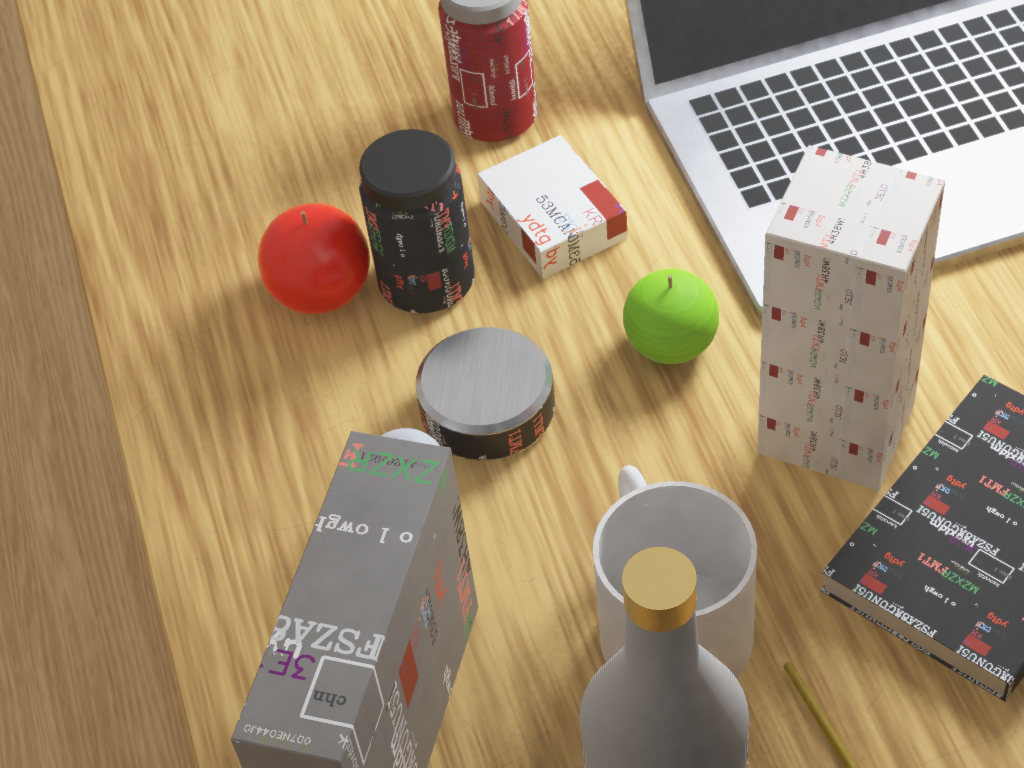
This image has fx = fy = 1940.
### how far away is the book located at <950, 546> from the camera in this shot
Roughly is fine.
It's about 1.1m away.

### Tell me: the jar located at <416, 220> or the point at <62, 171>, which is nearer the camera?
Should be the jar located at <416, 220>.

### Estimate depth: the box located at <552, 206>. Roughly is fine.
Somewhere near 1.3m.

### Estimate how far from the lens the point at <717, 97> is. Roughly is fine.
Approximately 1.4m.

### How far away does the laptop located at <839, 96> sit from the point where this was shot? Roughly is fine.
It's 1.4m away.

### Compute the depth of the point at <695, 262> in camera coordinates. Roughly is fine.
1.3m from the camera.

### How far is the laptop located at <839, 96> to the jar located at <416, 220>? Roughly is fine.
Looks like 0.3m.

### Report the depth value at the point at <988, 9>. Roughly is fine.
Approximately 1.4m.

